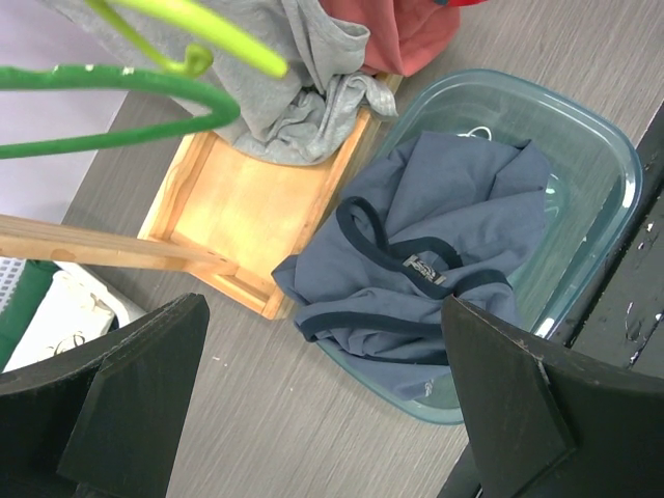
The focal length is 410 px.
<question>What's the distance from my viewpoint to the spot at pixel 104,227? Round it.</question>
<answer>around 26 in</answer>
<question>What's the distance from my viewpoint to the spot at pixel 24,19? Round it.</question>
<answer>around 20 in</answer>
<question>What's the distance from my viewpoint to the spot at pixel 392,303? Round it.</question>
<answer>around 16 in</answer>
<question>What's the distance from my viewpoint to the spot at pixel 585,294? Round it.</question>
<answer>around 18 in</answer>
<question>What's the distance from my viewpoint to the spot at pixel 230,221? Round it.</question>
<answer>around 23 in</answer>
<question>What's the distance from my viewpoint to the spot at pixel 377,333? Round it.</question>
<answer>around 16 in</answer>
